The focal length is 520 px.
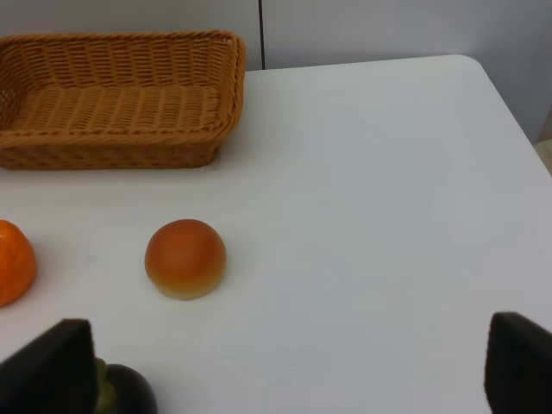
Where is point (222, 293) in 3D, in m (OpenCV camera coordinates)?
(-0.047, 0.073, 0.446)

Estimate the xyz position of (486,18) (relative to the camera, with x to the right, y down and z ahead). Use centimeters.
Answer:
(26.8, -24.3, 68.1)

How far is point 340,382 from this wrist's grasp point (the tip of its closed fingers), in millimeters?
293

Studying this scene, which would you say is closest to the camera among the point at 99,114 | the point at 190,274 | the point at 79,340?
the point at 79,340

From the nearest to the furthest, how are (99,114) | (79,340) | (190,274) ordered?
(79,340)
(190,274)
(99,114)

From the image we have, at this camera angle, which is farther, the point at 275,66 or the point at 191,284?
the point at 275,66

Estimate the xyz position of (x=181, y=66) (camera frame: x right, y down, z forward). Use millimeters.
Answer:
(-117, -171, 639)

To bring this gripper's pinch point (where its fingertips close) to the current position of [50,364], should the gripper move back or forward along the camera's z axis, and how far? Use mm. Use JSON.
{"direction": "back", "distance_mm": 26}

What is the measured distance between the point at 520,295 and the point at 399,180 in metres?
0.160

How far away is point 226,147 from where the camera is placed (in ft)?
1.885

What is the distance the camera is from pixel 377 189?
532 mm

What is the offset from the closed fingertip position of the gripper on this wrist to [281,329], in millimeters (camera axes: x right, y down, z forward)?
(0, 68, 303)

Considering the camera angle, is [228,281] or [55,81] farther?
[55,81]

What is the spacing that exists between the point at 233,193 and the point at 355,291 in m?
0.161

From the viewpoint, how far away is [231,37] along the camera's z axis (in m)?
0.619

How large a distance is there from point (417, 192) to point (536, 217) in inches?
4.36

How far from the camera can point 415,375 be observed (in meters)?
0.396

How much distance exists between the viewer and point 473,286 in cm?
45.1

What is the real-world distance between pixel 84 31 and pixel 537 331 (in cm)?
67.9

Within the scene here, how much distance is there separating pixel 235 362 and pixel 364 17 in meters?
0.470

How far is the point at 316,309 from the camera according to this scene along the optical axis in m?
0.435

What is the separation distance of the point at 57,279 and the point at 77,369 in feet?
1.252

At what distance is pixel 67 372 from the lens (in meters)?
0.101

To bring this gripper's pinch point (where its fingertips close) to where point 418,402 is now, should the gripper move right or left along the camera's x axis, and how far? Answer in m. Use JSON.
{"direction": "right", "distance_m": 0.099}

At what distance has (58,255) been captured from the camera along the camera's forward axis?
1.552ft

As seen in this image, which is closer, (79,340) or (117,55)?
(79,340)

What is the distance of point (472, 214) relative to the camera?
509 mm
